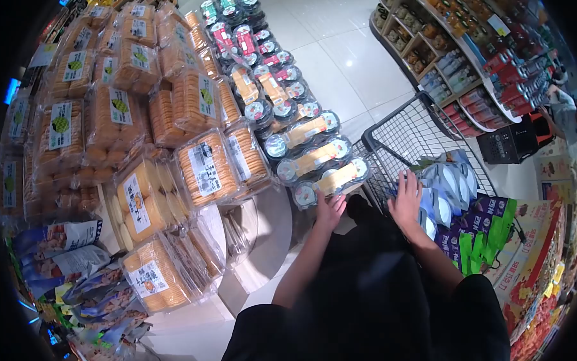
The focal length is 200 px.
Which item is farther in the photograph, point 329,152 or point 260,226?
point 260,226

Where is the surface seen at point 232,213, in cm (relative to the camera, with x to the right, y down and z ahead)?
(-22.3, 12.9, 75.0)

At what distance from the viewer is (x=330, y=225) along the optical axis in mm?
526

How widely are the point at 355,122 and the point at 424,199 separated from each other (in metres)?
0.907

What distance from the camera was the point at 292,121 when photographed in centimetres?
69.1

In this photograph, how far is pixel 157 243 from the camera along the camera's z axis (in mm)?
284

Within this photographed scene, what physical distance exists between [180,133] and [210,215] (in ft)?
0.706

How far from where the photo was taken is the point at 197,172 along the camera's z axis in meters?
0.413

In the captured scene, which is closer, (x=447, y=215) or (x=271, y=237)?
(x=447, y=215)

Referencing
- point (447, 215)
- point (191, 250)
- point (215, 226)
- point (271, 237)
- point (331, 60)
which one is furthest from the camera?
point (331, 60)

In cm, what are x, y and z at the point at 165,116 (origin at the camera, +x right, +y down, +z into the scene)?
(-29.0, -15.0, 37.6)

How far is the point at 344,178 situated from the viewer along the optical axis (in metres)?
0.604

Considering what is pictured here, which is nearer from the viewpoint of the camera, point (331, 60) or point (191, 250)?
point (191, 250)

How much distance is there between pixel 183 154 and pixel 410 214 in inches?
23.73

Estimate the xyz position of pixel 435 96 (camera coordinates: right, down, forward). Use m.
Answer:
(1.091, -0.632, 1.062)

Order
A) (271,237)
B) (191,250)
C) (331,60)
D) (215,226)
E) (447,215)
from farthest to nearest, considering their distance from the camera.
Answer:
(331,60) > (271,237) > (447,215) > (215,226) > (191,250)

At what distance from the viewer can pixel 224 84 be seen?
0.494m

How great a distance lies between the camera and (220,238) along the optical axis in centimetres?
46.0

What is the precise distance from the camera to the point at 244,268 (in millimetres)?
781

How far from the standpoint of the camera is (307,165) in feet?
2.020

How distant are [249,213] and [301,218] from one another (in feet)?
1.455

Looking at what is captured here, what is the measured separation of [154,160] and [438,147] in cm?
102.0

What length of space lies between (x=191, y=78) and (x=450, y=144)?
0.916 m
